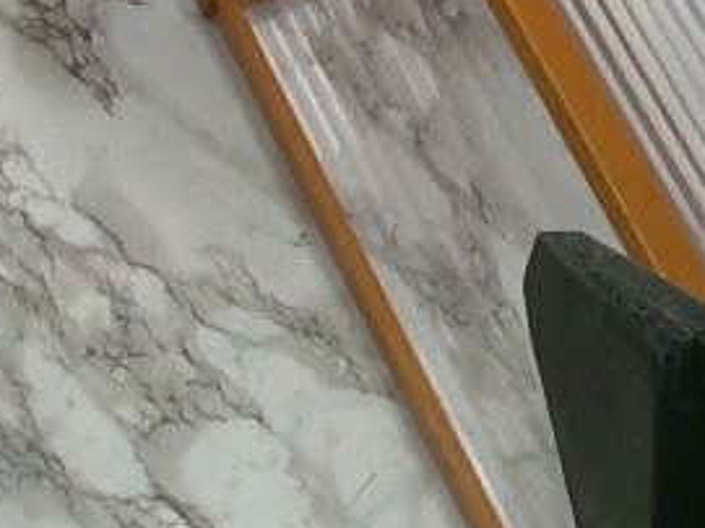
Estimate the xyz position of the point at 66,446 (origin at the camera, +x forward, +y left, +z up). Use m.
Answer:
(0.416, 0.115, -0.072)

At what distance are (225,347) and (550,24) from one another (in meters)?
0.197

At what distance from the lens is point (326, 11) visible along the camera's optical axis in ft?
1.627

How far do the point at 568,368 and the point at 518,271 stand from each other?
36.8 centimetres

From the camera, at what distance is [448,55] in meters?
0.513

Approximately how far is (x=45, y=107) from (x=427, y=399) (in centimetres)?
20.9

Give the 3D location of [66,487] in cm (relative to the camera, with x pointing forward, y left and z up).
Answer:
(41.3, 11.4, -8.8)

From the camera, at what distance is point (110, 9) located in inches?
18.14

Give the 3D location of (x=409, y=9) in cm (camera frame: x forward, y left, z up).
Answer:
(51.2, -2.9, 12.9)

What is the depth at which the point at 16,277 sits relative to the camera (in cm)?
42.3

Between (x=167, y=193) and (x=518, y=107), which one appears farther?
(x=518, y=107)

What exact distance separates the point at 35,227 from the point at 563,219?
9.93 inches

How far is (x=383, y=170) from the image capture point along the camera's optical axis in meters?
0.488

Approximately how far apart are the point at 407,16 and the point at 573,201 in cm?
12.4

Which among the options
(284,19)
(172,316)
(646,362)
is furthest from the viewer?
(284,19)

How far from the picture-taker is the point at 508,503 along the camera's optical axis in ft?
1.550

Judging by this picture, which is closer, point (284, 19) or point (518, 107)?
point (284, 19)

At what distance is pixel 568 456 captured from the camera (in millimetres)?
138

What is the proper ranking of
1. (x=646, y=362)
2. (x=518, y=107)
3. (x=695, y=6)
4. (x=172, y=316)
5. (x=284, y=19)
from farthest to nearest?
(x=695, y=6)
(x=518, y=107)
(x=284, y=19)
(x=172, y=316)
(x=646, y=362)

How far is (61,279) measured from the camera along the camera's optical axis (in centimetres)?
42.9

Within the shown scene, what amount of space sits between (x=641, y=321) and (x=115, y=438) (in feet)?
1.129

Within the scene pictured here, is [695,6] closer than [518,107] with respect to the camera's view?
No

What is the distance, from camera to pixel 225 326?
448mm
